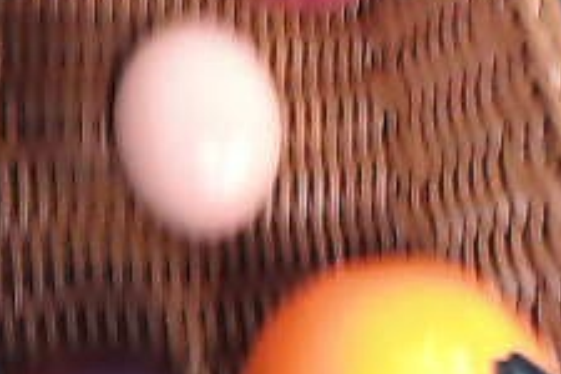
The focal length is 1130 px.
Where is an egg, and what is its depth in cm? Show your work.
Position in the image: (200, 133)
Edges: (199, 21), (199, 238)
Span in the image = 238 - 21 = 217 px
Physical span ≈ 5.8 cm
Distance from the camera = focal length × physical span / span in the image = 1130 × 5.8 / 217 = 30.2 cm
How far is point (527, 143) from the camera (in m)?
0.307
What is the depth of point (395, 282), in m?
0.264
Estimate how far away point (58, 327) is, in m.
0.293
